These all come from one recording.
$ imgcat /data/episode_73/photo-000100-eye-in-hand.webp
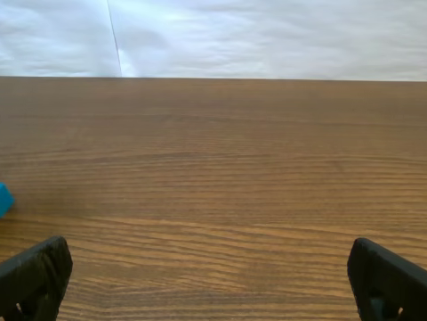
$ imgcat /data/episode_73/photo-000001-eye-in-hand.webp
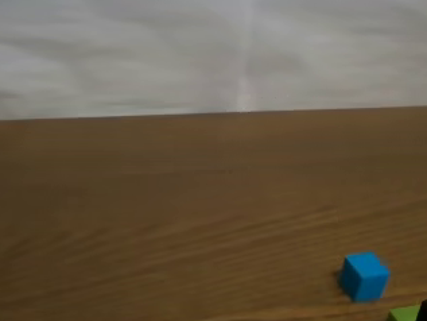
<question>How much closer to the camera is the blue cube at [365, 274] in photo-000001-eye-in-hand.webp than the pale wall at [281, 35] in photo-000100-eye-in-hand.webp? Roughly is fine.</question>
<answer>20 cm</answer>
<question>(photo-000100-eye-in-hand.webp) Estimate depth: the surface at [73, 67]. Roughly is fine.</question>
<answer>roughly 61 cm</answer>
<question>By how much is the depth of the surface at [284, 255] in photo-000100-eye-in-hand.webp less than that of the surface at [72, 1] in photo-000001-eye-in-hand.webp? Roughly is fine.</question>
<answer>27 cm</answer>
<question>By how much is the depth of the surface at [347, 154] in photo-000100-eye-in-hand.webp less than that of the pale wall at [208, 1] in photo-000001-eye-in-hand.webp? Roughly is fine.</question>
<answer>19 cm</answer>
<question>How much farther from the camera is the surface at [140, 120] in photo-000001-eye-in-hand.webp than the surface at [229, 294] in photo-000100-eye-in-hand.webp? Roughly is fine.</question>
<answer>38 cm</answer>
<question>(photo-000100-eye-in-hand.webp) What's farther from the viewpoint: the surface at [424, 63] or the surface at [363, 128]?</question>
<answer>the surface at [424, 63]</answer>
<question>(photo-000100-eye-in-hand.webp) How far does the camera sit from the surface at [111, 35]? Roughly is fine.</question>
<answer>roughly 56 cm</answer>
